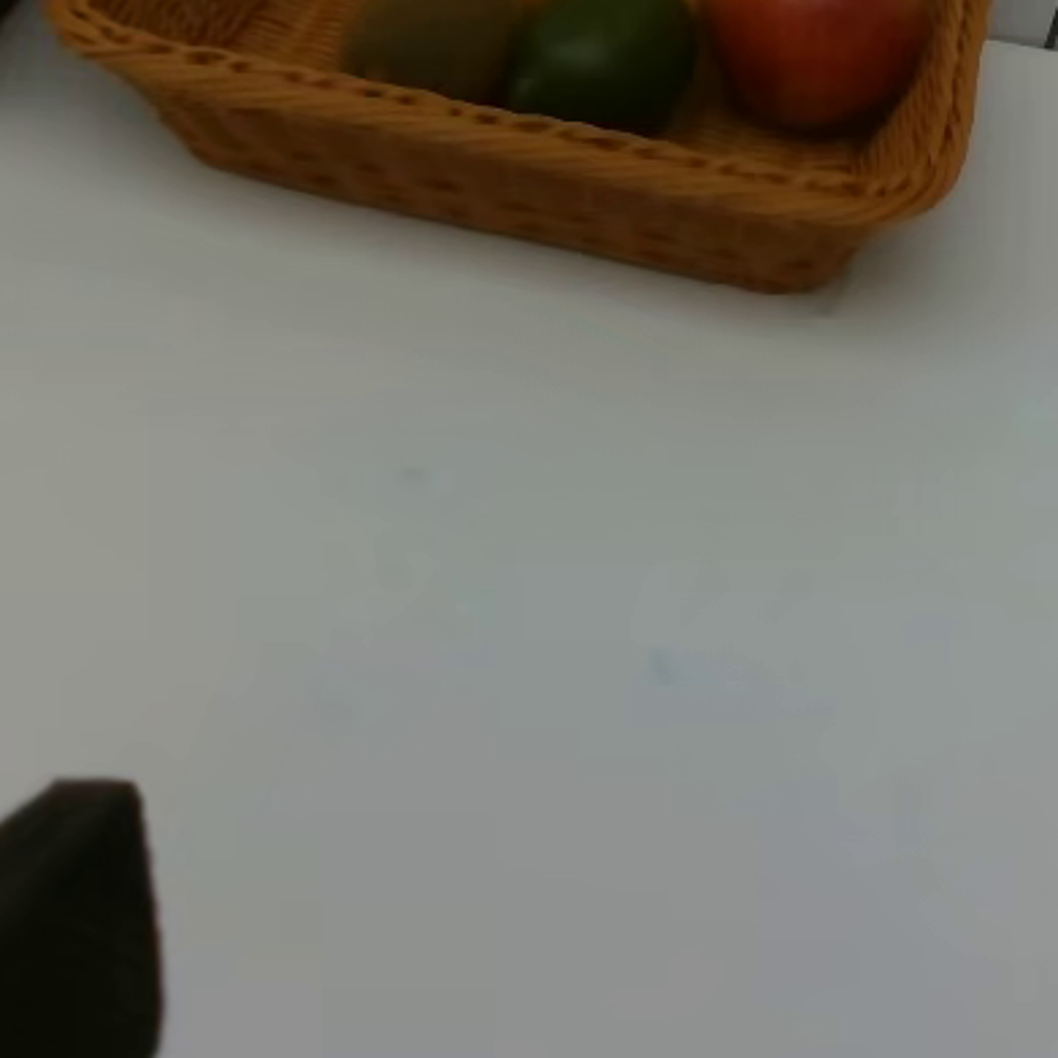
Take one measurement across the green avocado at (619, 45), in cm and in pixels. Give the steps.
Real size: about 6.0 cm
Edges: (525, 28), (695, 60)
Apparent size = sqrt((695 - 525)^2 + (60 - 28)^2) = 173 px
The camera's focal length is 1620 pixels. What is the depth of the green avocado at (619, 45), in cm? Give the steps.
Depth = focal length * real size / apparent size = 1620 * 6.0 / 173 = 56.2 cm
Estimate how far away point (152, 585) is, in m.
0.46
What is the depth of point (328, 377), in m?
0.52
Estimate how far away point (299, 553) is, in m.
0.47
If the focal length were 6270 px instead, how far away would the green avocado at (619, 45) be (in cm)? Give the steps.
Depth = focal length * real size / apparent size = 6270 * 6.0 / 173 = 217.5 cm
